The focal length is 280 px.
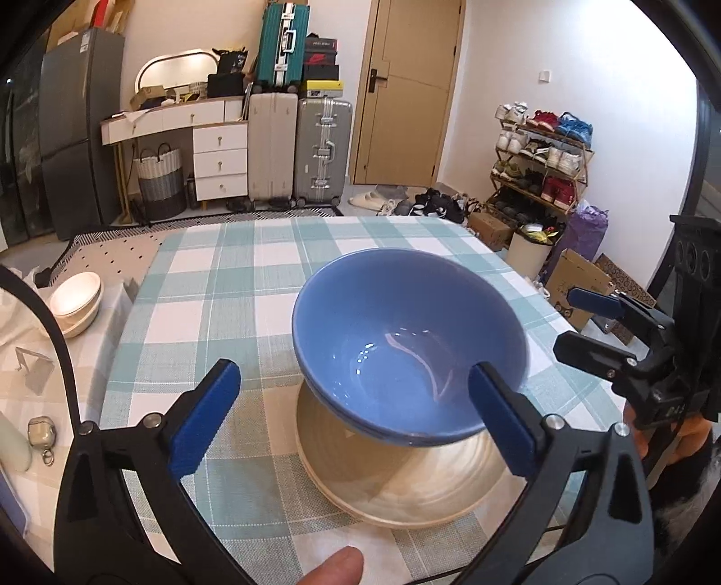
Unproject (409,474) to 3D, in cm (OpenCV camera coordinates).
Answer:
(5.6, 19.3, 22.3)

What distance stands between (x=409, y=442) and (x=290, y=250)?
1.588ft

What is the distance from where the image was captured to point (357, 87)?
2.325 meters

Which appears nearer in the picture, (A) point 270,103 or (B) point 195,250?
(B) point 195,250

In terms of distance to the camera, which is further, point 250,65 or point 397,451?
point 250,65

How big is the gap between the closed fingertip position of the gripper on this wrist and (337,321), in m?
0.128

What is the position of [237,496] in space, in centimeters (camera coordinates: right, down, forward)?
(-11.2, 20.6, 18.8)

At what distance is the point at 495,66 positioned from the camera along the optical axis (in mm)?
1928

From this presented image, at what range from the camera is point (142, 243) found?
1.561 metres

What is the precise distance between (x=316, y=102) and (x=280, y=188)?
76.4 centimetres

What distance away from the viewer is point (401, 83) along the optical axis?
2.388 metres

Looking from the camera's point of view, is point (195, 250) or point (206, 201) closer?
point (195, 250)

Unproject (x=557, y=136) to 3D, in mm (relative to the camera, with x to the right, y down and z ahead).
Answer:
(1499, -1070, 1407)

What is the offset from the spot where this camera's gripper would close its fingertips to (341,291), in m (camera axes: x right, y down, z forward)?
(-0.011, -0.025, 0.132)

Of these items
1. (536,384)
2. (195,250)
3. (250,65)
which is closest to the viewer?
(536,384)

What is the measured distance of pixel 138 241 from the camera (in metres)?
1.579

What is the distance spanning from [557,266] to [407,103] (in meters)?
2.307

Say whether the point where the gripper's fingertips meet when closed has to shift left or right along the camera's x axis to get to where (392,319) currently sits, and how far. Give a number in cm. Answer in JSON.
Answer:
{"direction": "right", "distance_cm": 4.2}

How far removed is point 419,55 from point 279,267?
3.114 metres

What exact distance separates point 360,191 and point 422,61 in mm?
1728

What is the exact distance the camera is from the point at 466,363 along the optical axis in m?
0.250

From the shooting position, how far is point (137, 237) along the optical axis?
1624 millimetres

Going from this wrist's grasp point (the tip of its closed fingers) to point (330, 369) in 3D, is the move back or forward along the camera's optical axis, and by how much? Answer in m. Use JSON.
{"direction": "forward", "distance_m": 0.097}

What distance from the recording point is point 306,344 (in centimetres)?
19.9

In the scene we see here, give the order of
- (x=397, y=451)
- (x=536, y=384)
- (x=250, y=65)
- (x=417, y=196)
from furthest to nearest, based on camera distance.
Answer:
1. (x=417, y=196)
2. (x=250, y=65)
3. (x=536, y=384)
4. (x=397, y=451)

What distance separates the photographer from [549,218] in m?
1.817

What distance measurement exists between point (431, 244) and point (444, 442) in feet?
1.936
